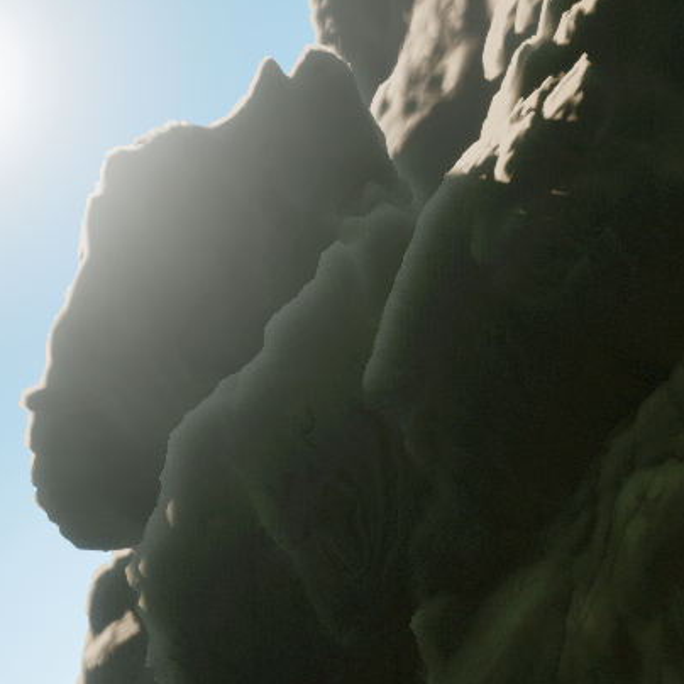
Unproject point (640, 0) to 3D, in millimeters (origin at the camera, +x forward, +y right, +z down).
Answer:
(18114, 9937, -11350)

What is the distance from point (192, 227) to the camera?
4018 centimetres

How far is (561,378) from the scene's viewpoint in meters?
18.2

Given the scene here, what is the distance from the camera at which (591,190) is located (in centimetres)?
1613

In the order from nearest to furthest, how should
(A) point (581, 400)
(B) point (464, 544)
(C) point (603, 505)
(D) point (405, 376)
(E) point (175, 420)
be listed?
(C) point (603, 505) → (A) point (581, 400) → (B) point (464, 544) → (D) point (405, 376) → (E) point (175, 420)

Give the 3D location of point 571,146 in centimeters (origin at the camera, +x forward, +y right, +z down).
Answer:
(1745, 736, -628)

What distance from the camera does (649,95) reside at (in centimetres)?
1744

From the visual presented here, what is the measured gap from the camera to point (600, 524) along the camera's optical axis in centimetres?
1533

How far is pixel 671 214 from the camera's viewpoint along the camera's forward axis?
1511 centimetres

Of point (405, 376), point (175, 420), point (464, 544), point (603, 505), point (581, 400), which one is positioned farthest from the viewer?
point (175, 420)

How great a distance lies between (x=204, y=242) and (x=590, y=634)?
3498cm

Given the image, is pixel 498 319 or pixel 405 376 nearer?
pixel 498 319

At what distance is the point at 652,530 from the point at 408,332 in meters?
10.1

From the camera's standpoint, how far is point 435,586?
66.9 feet

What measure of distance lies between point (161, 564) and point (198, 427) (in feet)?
18.7

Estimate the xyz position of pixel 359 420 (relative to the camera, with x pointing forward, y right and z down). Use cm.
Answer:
(2308, 75, 336)

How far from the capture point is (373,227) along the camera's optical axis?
3291cm

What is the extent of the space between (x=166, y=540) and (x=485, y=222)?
1749cm

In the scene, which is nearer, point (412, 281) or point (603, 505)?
point (603, 505)

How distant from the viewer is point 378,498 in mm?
22092

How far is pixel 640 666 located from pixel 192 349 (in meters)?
31.6

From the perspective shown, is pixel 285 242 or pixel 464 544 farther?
pixel 285 242

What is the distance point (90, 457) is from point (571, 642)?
40.7 metres
